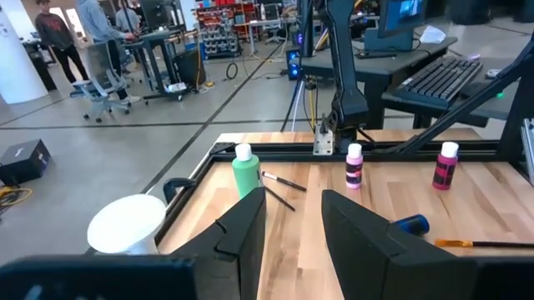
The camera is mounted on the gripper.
**Tell me the distance between the camera and the teal bottle located at (x=245, y=163). (Unit: meters) Roughly is fine. Format: JSON**
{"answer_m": 0.48}

**Can you confirm the teal bottle located at (x=245, y=163) lies to the right of the end effector? Format: JSON**
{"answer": false}

